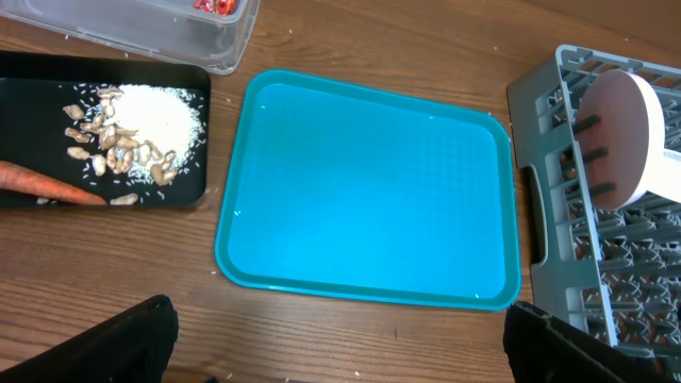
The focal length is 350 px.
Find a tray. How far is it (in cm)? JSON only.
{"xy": [369, 200], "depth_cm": 48.0}
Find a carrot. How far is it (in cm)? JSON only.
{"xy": [22, 180], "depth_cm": 36.8}
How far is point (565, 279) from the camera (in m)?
0.453
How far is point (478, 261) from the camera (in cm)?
49.0
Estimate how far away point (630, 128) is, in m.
0.417
